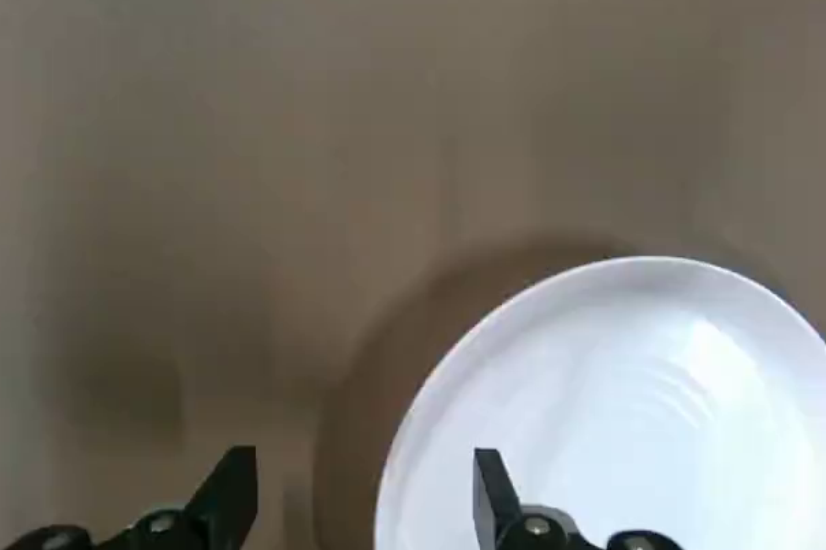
Cam-frame TCP up/down to face the plate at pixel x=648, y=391:
up
lateral move to align with the plate:
right 10.1 centimetres
the plate ahead of fingertips along the gripper's axis:
4.1 centimetres
